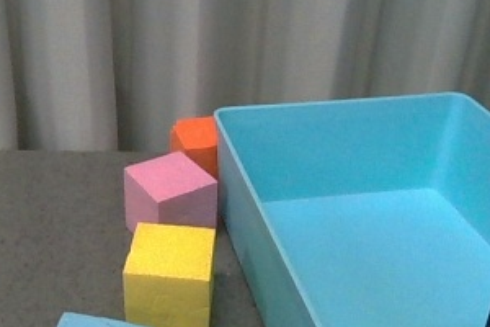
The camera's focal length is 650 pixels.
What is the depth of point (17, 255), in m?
0.557
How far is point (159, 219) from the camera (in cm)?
53.0
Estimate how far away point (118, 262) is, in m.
0.549
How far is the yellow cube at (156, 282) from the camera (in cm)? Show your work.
Real size ~ 6.0 cm
Opposite edges: (124, 280), (212, 287)
Apparent size = sqrt((212 - 124)**2 + (287 - 280)**2) = 88 px
Depth = focal length * real size / apparent size = 650 * 6.0 / 88 = 44.3 cm
